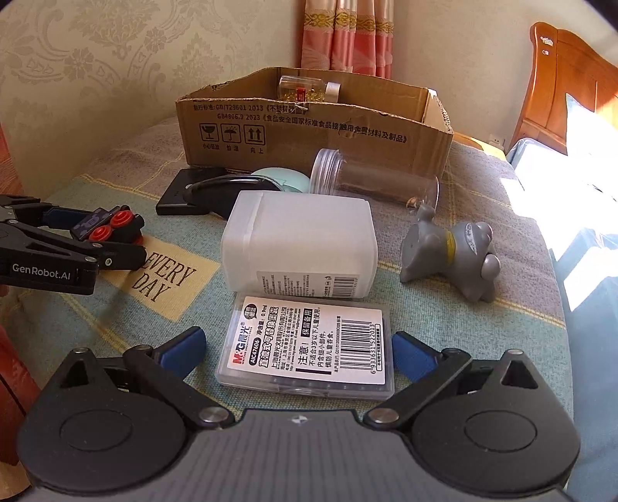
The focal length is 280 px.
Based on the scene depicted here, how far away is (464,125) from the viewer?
1141 millimetres

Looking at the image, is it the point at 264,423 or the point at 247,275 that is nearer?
the point at 264,423

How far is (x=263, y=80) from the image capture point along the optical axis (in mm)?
363

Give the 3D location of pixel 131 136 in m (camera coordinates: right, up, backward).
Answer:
(-0.259, 0.199, -0.359)

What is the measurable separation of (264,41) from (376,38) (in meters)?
0.532

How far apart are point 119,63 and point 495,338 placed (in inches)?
20.73

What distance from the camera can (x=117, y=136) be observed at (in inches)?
13.22

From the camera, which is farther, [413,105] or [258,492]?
[413,105]

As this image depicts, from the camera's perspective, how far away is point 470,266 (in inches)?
6.04

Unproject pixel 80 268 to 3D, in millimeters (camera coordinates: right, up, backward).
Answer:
(-108, -2, -112)

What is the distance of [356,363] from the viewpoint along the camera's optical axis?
13.3cm

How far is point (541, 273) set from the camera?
19.1cm

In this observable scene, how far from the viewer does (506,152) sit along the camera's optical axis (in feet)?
3.660

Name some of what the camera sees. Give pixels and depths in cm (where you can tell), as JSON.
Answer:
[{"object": "frosted plastic container", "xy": [301, 239], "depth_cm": 14.8}, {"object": "clear jar", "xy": [367, 178]}, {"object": "flat clear case", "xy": [309, 348]}]

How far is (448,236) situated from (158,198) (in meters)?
0.246

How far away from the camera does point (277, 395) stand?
131 mm

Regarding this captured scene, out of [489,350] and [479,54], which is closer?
[489,350]

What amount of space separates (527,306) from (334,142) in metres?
0.201
